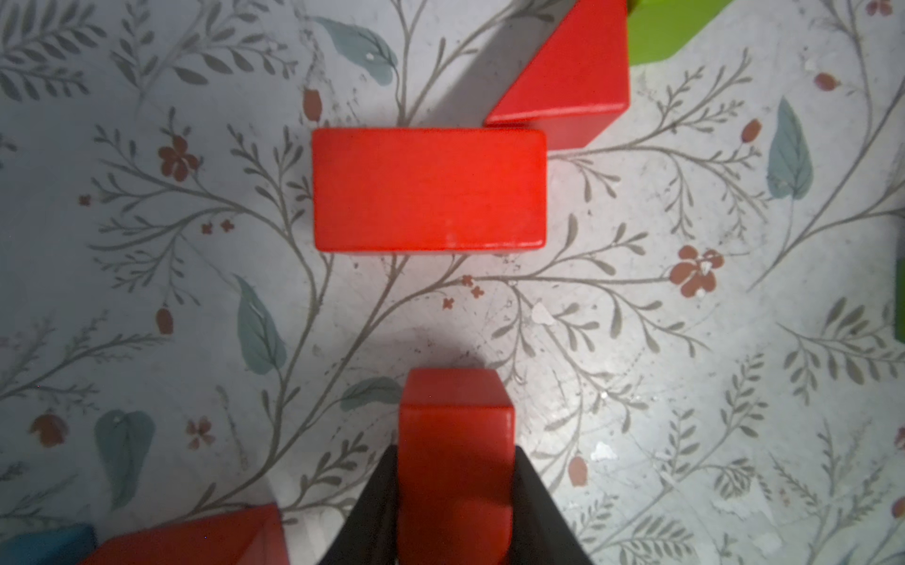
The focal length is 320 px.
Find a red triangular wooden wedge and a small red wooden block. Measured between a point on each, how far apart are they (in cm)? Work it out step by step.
Red triangular wooden wedge: at (578, 73), depth ≈ 8.1 cm
Small red wooden block: at (455, 420), depth ≈ 8.2 cm
Difference across the image ≈ 8.9 cm
Depth difference = 8.2 - 8.1 = 0.1 cm
Total distance = √(difference across the image² + depth difference²) = √(8.9² + 0.1²) = 8.9 cm
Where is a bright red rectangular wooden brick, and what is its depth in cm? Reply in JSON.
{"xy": [428, 189], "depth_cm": 7.9}
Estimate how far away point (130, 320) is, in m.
0.105
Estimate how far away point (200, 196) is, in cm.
10.4
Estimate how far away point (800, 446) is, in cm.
11.6
